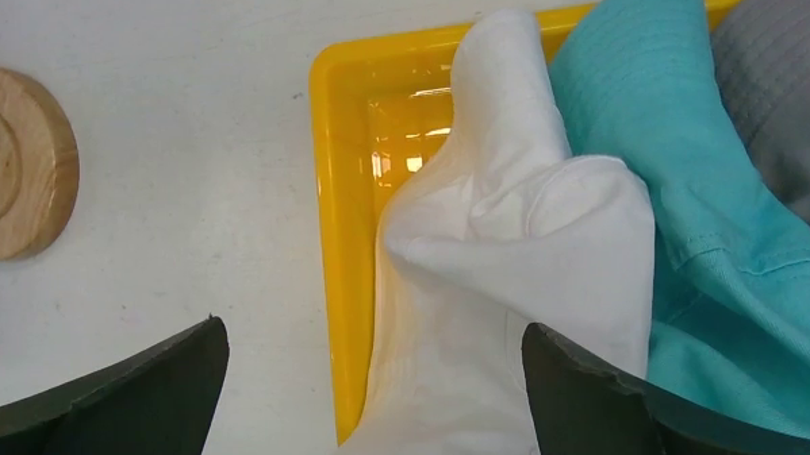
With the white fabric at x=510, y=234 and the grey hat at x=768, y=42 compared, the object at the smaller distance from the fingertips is the white fabric.
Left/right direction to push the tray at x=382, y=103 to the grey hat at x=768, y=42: right.
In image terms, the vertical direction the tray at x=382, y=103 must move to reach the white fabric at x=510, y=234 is down.
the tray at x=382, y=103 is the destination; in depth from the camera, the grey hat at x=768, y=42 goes farther
